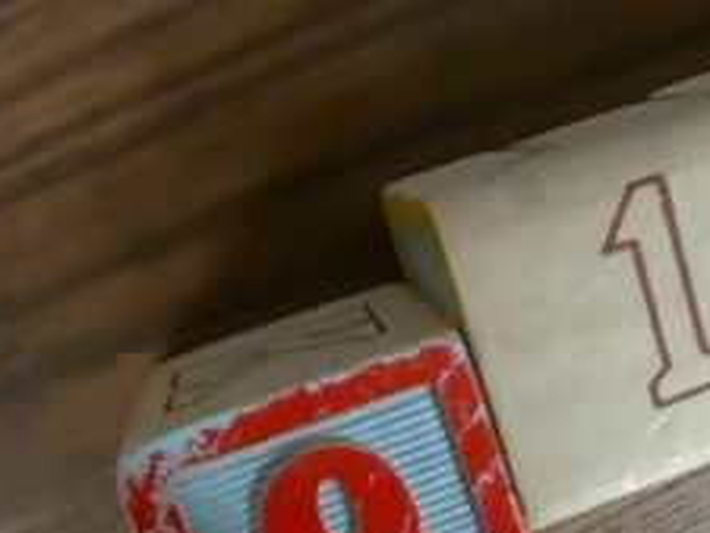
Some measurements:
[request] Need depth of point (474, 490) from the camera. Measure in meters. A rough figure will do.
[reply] 0.08 meters
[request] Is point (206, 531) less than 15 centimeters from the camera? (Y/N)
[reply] Y
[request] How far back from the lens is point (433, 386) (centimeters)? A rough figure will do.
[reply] 8 centimeters
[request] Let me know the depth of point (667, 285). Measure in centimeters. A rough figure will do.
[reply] 8 centimeters
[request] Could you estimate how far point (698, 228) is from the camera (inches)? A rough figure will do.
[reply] 3 inches
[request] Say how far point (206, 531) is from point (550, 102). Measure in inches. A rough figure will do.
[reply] 2 inches
